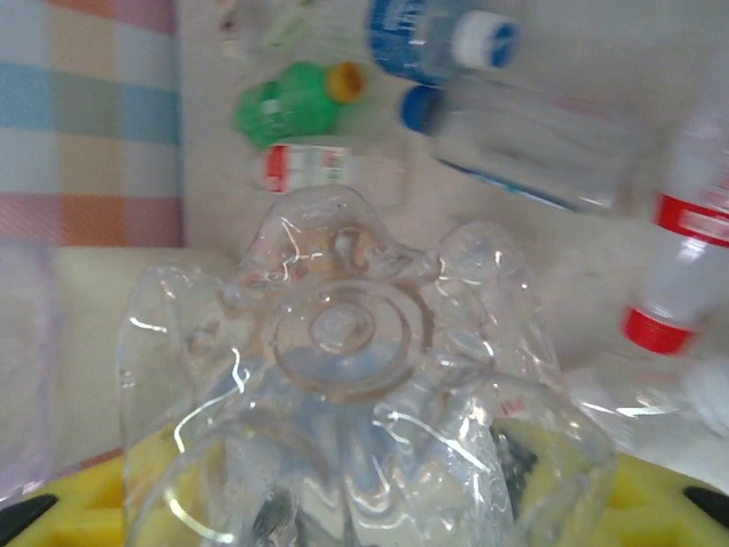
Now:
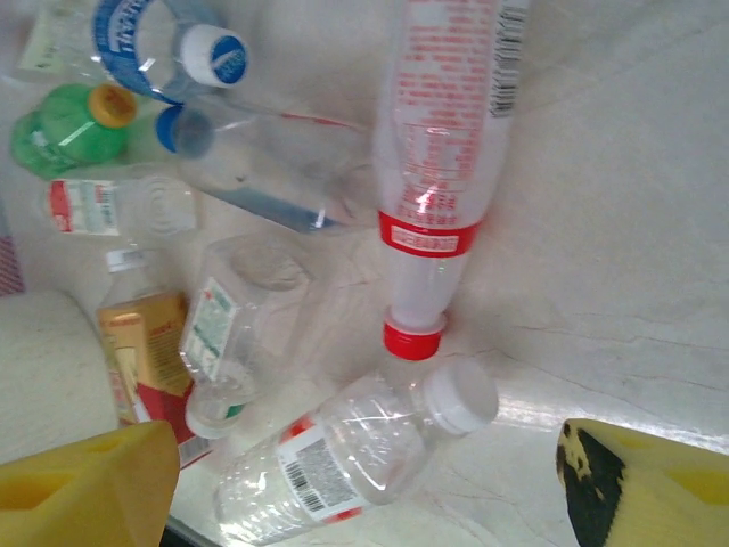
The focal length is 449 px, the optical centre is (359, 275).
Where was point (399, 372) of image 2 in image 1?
[614, 367]
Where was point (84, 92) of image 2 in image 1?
[321, 69]
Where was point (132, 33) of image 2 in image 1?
[417, 13]
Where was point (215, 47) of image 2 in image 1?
[493, 31]
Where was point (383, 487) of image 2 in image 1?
hidden
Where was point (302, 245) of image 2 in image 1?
[521, 230]
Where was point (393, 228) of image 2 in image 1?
[685, 213]
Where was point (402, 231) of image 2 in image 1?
[700, 218]
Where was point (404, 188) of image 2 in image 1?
[718, 174]
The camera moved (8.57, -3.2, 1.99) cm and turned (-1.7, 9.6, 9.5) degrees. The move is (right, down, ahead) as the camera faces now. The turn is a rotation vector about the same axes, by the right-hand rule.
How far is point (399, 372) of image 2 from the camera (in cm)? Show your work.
In image 1: (614, 367)
Lens distortion: small
Without the rotation = (614, 367) rotated by (1.7, -9.6, -9.5) degrees = (531, 313)
Disparity in x = 531 − 399 = 132 px
Pixels from centre = 531 − 359 = 172 px
Depth = (focal length × move right − pixels from centre × move ahead) / disparity = (449 × 8.57 − 172 × 1.99) / 132 = (3847.93 − 342.28) / 132 = 3505.65 / 132 = 26.6 cm
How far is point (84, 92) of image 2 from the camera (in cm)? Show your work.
In image 1: (321, 69)
Lens distortion: small
Without the rotation = (321, 69) rotated by (1.7, -9.6, -9.5) degrees = (206, 61)
Disparity in x = 206 − 84 = 122 px
Pixels from centre = 206 − 359 = -153 px
Depth = (focal length × move right − pixels from centre × move ahead) / disparity = (449 × 8.57 − (-153) × 1.99) / 122 = (3847.93 − (-304.47)) / 122 = 4152.4 / 122 = 34.0 cm
